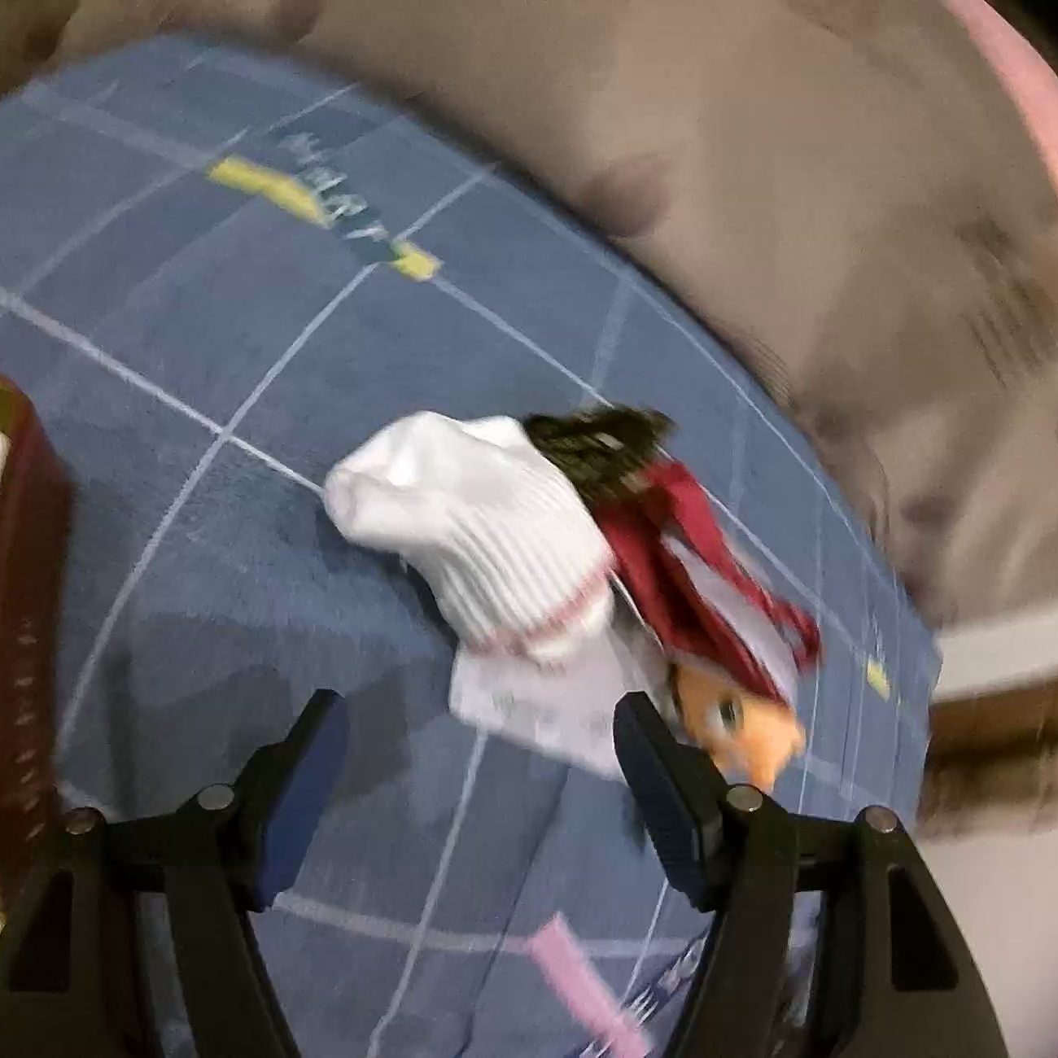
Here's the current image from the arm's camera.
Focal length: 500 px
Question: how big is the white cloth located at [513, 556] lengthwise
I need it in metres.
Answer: 0.099

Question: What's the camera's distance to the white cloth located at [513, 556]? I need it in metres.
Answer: 0.147

